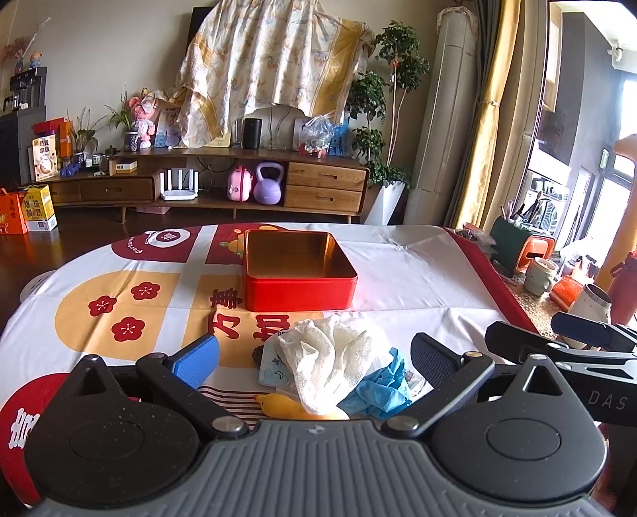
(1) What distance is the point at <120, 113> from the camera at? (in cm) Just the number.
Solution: 150.4
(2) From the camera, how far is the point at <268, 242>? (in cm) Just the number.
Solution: 60.0
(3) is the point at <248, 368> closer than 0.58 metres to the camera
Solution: yep
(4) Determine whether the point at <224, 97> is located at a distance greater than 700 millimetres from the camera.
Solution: yep
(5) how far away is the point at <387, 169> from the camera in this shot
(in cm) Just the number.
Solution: 183.9
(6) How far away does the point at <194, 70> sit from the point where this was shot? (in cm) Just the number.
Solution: 141.6
